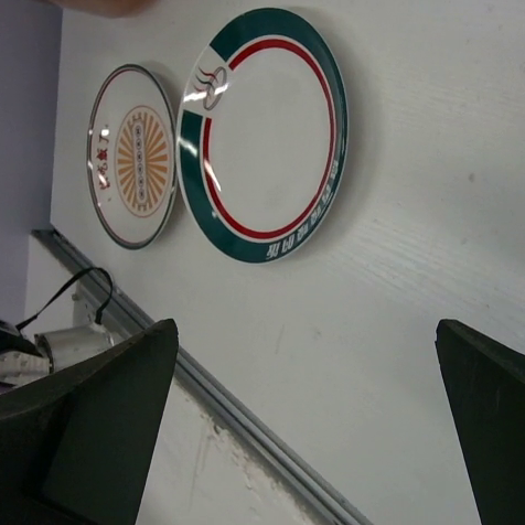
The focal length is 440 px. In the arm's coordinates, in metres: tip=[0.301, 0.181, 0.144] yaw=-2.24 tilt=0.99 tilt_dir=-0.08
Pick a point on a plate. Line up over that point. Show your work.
Plate: at (131, 125)
Spot straight below the gripper: (468, 286)
Offset right in the image ≈ -0.384 m
Offset up in the image ≈ 0.158 m
Image right, in the arm's axes = (cos(yaw), sin(yaw)) = (cos(-2.24), sin(-2.24)) = (-0.620, -0.784)
Image up, in the arm's axes = (-sin(yaw), cos(yaw)) = (0.784, -0.620)
Move = offset right × image right + offset up × image up = -0.384 × (-0.620, -0.784) + 0.158 × (0.784, -0.620) = (0.362, 0.203) m
New position = tip + move = (0.301, 0.181) + (0.362, 0.203) = (0.663, 0.384) m
Length of the move = √(0.362² + 0.203²) = 0.415 m
Already lined up (within 0.02 m)? 0.415 ≥ 0.02, so no
